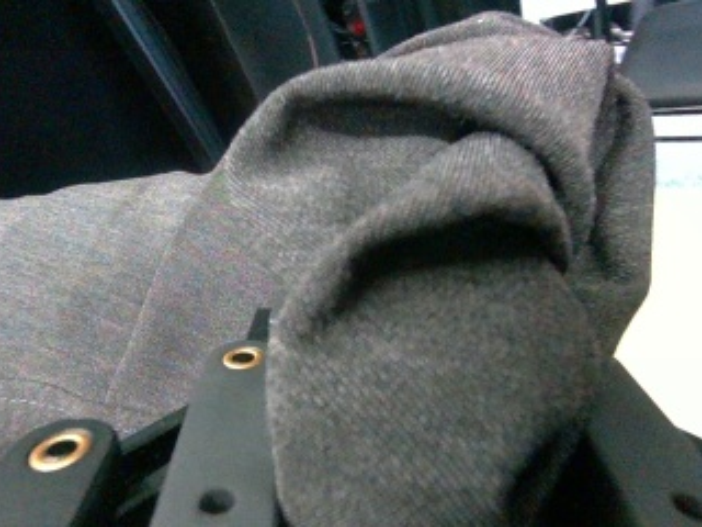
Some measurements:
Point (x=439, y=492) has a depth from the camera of 5.4 centimeters.
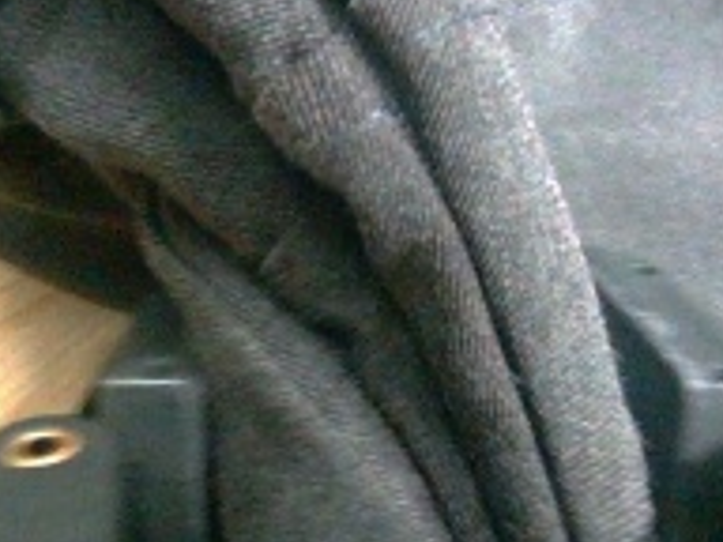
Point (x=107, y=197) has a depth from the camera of 9.5 centimeters.
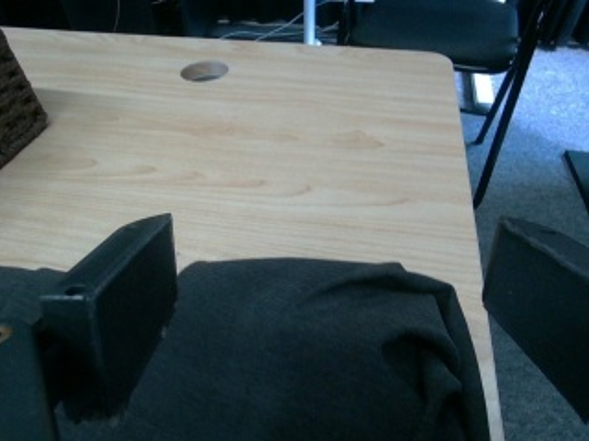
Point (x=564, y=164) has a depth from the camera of 128.7 centimeters.
